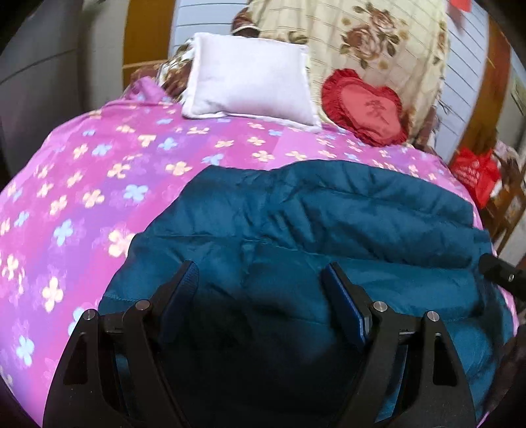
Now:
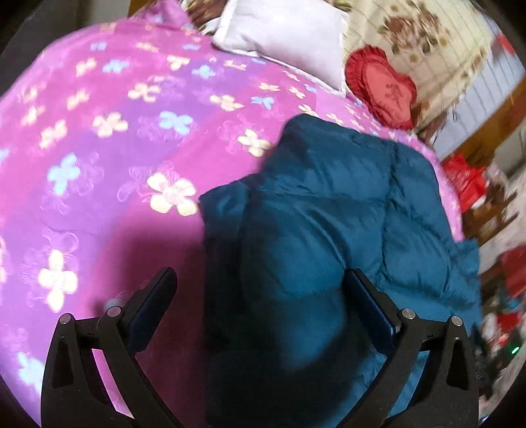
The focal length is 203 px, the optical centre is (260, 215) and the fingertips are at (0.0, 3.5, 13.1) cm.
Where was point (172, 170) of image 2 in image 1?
[124, 227]
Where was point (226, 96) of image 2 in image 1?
[179, 163]
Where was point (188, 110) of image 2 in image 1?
[147, 181]
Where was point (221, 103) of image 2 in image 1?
[173, 170]
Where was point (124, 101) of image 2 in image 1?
[104, 179]
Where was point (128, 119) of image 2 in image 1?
[105, 193]
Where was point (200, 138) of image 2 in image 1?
[148, 202]
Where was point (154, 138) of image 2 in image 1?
[119, 206]
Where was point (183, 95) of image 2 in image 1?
[146, 169]
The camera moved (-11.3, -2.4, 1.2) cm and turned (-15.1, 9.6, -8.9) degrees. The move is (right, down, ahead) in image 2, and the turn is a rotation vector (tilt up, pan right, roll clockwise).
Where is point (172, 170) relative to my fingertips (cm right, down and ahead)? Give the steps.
Match in image 1: (124, 227)
Lens distortion: too large to triangulate
Depth by eye: about 15.5 cm
Right of the camera: about -7.4 cm
Down from the camera: about -3.8 cm
Offset = (right, down, depth) - fingertips = (-7.4, -3.8, 15.5) - (0.0, 3.5, 13.1) = (-7.4, -7.3, 2.4) cm
Between the fingers? no
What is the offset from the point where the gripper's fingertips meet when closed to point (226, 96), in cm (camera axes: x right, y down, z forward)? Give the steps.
Match in image 1: (179, 163)
Lens distortion: noticeable, but triangulation still works here
Corrected for the turn = (179, 163) rotated by (15.1, -9.6, 8.9) degrees = (138, 74)
Parallax in x = 138 - 226 = -88 px
Pixels from centre = 138 - 260 = -122 px
Depth = (focal length * move right - pixels from centre * move ahead) / parallax = (203 * (-11.3) - (-122) * 1.2) / (-88) = (-2293.9 - (-146.4)) / (-88) = -2147.5 / (-88) = 24.4 cm
Right of the camera: about -4.7 cm
Down from the camera: about -16.5 cm
Offset = (right, down, depth) - fingertips = (-4.7, -16.5, 24.4) - (0.0, 3.5, 13.1) = (-4.7, -20.0, 11.3) cm
Between the fingers? no
